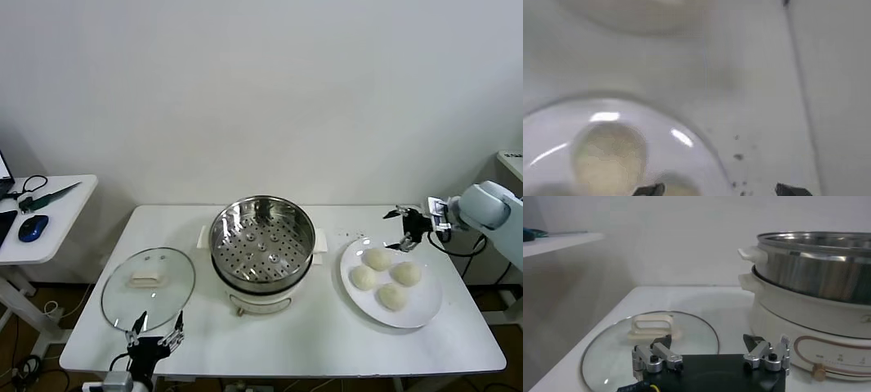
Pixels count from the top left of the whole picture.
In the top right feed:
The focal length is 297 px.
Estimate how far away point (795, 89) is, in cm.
46.4
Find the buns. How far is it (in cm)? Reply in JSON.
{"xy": [606, 155], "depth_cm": 34.8}
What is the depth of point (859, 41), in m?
0.472
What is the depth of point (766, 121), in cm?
43.4
